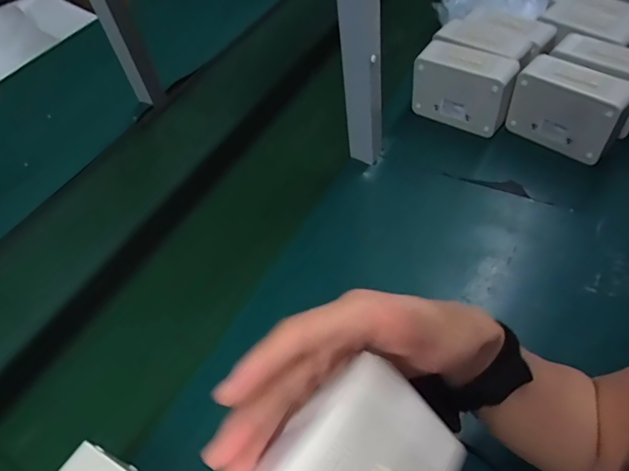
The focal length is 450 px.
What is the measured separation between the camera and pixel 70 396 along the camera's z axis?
2.139ft

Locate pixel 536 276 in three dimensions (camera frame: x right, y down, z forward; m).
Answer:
(0.259, 0.048, 0.523)

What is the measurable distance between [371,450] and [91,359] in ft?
2.042

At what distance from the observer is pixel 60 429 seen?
63.6 cm

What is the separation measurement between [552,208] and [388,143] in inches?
9.75

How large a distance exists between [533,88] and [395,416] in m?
0.583

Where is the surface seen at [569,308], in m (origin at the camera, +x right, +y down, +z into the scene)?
(0.285, 0.082, 0.500)

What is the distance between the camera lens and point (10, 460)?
0.611m

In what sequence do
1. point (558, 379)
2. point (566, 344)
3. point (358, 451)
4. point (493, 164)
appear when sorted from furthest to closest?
1. point (493, 164)
2. point (566, 344)
3. point (558, 379)
4. point (358, 451)

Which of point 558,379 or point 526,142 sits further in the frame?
point 526,142

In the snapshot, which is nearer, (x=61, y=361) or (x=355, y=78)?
(x=355, y=78)

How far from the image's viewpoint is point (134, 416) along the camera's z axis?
66.7cm

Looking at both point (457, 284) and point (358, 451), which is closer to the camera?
point (358, 451)

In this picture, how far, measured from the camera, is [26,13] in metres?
1.519

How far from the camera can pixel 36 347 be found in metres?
0.650

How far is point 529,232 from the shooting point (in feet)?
1.850

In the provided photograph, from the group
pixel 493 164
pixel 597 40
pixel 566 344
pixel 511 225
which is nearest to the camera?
pixel 566 344

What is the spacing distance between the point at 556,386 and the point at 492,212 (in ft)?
0.928

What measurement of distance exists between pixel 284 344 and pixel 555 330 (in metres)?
0.416

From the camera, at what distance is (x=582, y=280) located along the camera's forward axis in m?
0.518

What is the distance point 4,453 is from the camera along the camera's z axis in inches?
24.04

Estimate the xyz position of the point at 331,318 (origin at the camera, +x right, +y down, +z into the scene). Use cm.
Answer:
(0.8, 3.8, 20.7)

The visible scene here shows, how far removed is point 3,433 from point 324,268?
1.609 feet
